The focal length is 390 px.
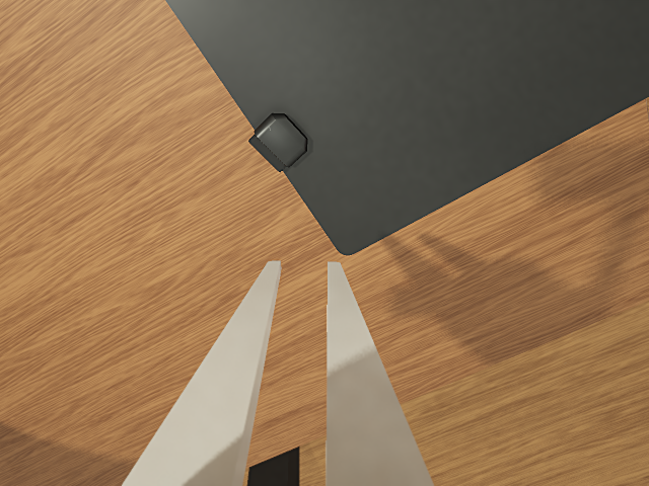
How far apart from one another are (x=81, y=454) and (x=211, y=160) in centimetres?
39.4

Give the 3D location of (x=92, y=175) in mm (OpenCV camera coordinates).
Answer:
(-173, -50, 292)

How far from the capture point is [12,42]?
247 mm

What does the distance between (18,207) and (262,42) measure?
0.23 meters

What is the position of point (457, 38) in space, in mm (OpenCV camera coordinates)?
(89, -136, 260)

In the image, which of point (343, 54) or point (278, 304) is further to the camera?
point (278, 304)

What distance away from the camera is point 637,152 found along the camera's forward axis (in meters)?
0.31

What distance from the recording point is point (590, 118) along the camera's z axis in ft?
0.95

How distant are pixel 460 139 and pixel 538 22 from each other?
86 mm

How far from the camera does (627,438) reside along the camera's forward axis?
5.756 feet

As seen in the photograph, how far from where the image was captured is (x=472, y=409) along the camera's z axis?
1.59 meters

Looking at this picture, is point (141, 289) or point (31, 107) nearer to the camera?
point (31, 107)

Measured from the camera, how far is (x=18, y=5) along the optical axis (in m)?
0.24

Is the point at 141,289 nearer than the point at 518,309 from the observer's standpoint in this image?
Yes

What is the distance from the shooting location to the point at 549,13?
25.6 centimetres

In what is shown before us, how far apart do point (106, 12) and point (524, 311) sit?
41.5 cm

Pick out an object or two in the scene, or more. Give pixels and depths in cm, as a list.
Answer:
- plug [279,141]: 27.5 cm

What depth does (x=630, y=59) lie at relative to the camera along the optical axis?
272 millimetres
